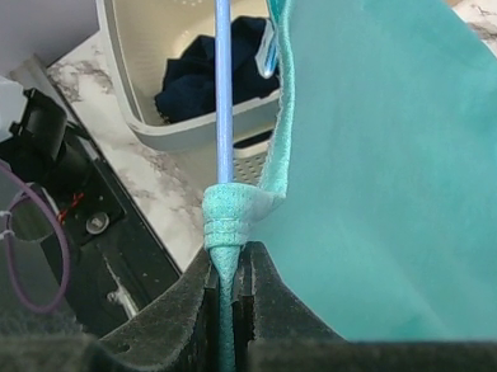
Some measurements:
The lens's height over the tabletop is 492 mm.
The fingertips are 361 mm off the tabletop.
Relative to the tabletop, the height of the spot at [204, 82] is 110 mm.
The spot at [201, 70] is 104 mm above the tabletop.
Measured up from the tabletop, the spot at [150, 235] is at 0 mm.
